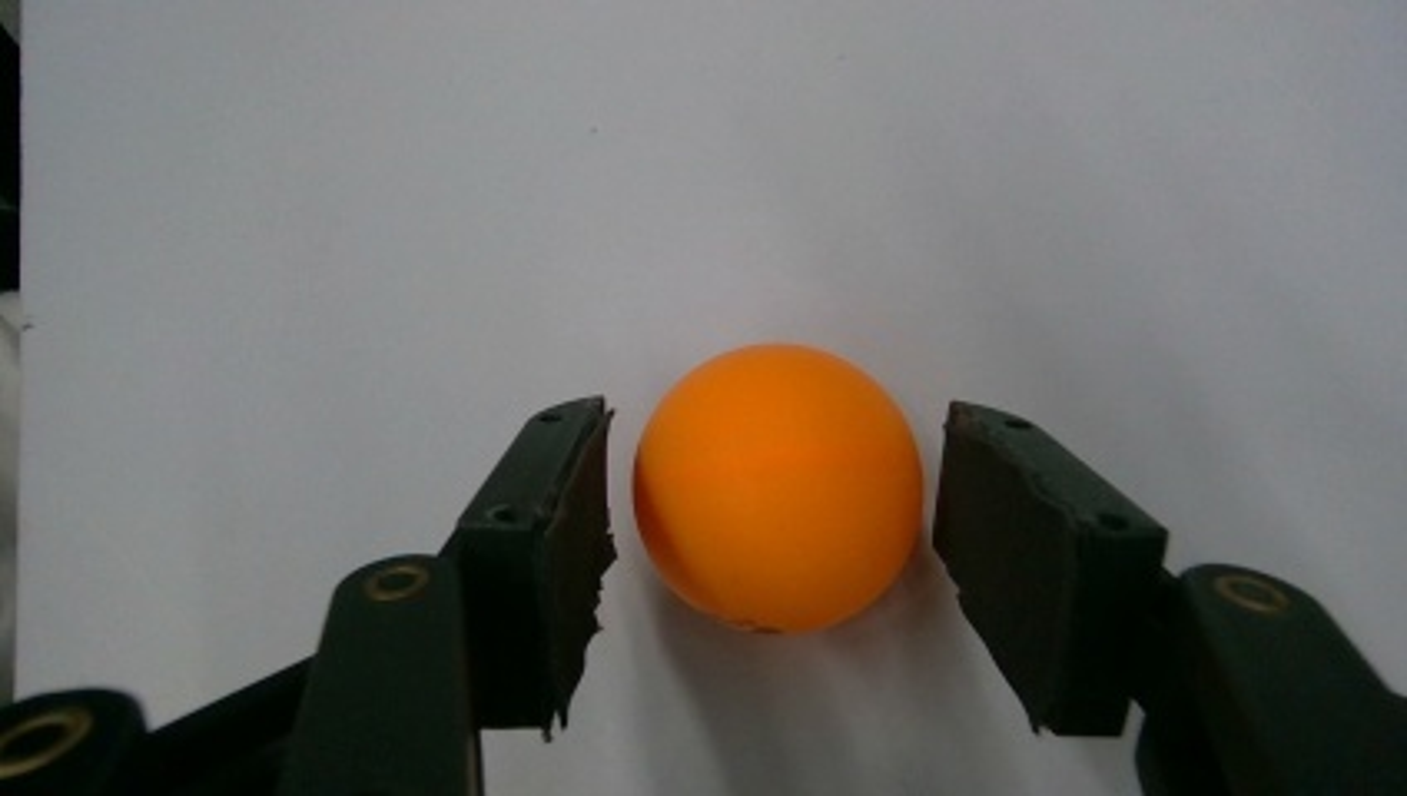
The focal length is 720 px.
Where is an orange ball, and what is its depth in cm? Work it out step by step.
Pixel: (778, 472)
Endpoints: (635, 489), (920, 489)
Size in pixels = 920 - 635 = 285 px
Real size ~ 3.4 cm
Distance = focal length * real size / size in pixels = 720 * 3.4 / 285 = 8.6 cm
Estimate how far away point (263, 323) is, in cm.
14.8
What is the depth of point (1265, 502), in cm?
11.1
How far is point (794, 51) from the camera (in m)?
0.157
